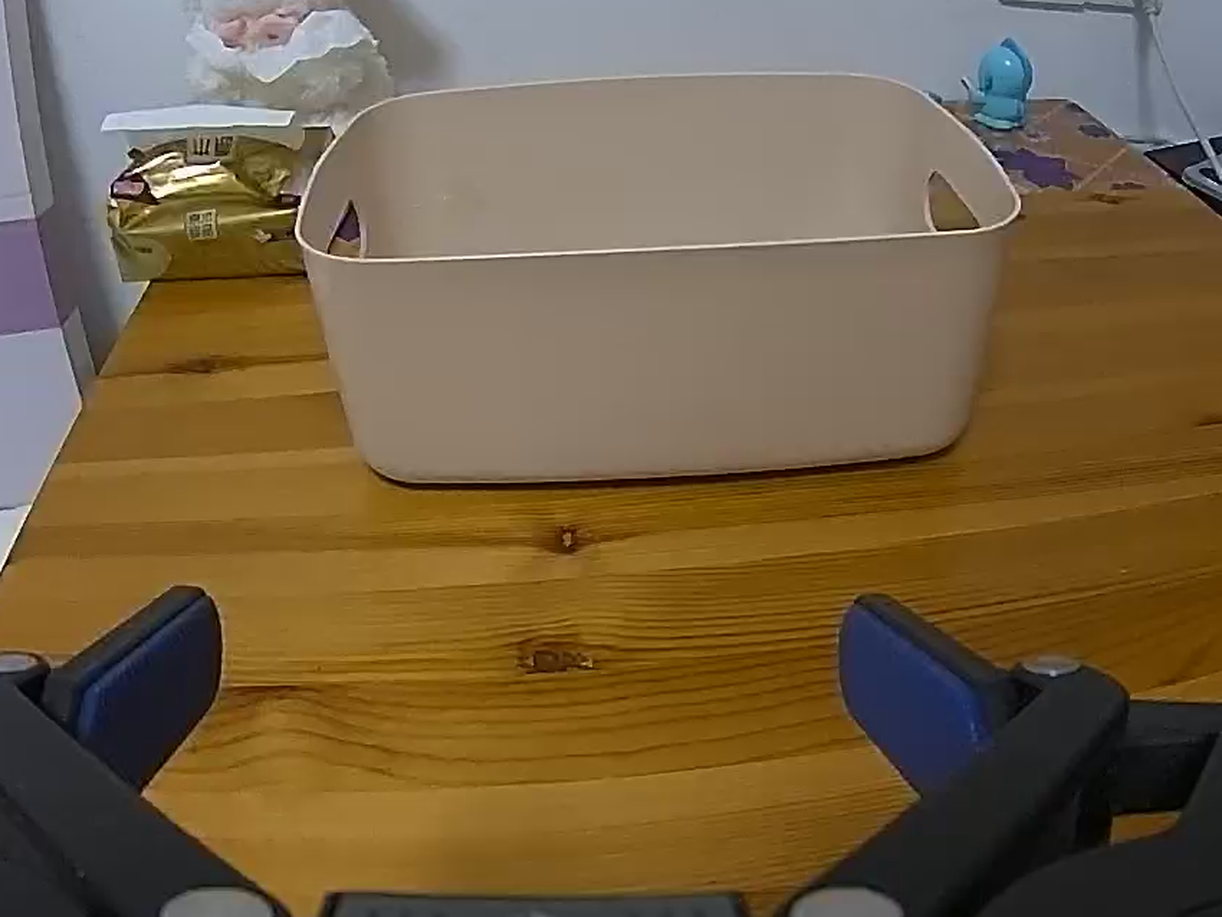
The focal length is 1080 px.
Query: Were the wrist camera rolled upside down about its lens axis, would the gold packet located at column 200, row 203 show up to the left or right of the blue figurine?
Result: right
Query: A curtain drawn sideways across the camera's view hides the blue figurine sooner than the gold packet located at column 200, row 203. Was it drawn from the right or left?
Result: right
